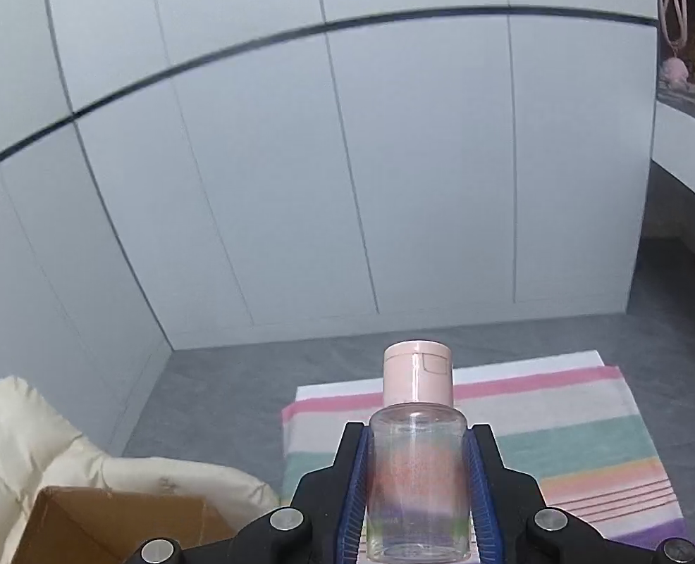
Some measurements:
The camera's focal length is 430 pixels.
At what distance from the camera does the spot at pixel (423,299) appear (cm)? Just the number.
145.6

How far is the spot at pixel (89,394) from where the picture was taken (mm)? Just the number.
1225

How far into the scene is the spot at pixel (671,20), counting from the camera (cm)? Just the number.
93.4

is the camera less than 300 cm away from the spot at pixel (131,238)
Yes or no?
yes

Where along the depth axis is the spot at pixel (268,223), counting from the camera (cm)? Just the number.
136.5

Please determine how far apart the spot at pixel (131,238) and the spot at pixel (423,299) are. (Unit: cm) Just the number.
108.7

